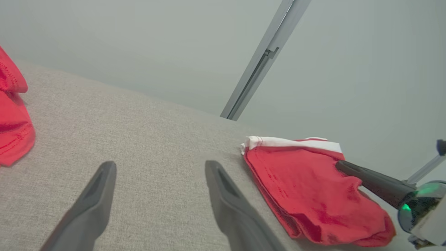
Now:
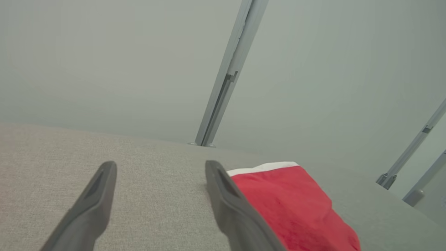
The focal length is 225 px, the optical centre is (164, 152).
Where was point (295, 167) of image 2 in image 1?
[333, 151]
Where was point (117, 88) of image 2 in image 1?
[150, 49]
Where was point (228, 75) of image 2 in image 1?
[268, 50]
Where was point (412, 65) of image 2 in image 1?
out of view
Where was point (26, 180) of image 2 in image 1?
[66, 121]
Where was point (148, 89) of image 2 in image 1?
[182, 54]
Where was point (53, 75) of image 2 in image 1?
[88, 26]
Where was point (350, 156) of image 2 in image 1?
[374, 156]
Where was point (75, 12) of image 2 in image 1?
out of view
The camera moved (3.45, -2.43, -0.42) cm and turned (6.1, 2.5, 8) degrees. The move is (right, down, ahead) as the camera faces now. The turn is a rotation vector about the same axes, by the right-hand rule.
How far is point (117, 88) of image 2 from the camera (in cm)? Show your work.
In image 1: (150, 49)
Lens distortion: small
Corrected for the turn = (150, 49) rotated by (-6.1, -2.5, -8) degrees = (129, 80)
Parallax in x = 129 - 117 = 12 px
Pixels from centre = 129 - 164 = -35 px
Depth = (focal length × move right - pixels from centre × move ahead) / parallax = (225 × 3.45 - (-35) × (-0.42)) / 12 = (776.25 - 14.7) / 12 = 761.55 / 12 = 63.5 cm
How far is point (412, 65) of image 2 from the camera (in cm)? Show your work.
In image 1: out of view, so can't triangulate
Depth ≈ 77.5 cm
